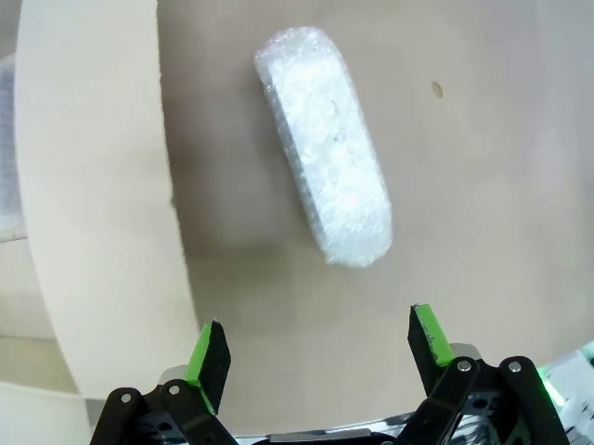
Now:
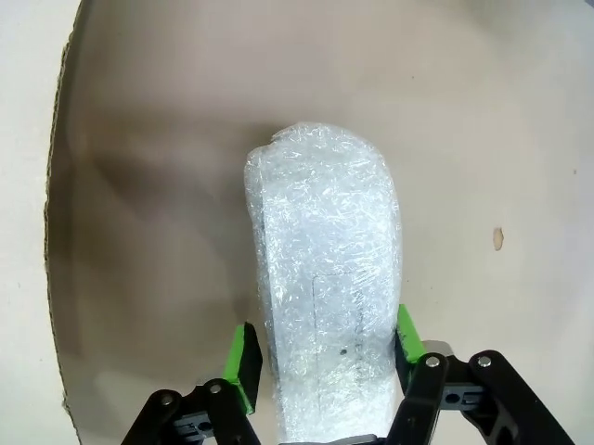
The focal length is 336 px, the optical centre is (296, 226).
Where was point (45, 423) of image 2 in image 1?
[157, 249]
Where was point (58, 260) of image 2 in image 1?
hidden
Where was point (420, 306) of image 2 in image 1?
[399, 149]
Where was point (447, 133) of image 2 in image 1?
[372, 33]
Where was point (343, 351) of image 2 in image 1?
[335, 140]
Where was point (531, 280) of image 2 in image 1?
[481, 116]
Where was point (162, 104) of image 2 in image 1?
[189, 70]
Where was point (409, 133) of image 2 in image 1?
[347, 40]
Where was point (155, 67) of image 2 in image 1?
[177, 50]
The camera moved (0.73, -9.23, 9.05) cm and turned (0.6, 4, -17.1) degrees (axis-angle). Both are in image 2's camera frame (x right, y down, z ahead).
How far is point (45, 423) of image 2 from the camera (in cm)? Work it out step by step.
Match in image 1: (157, 249)
Lens distortion: too large to triangulate
Depth by eye ≈ 9.2 cm
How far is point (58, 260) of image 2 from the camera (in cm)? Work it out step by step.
Match in image 1: hidden, so can't triangulate
Depth by eye ≈ 18.7 cm
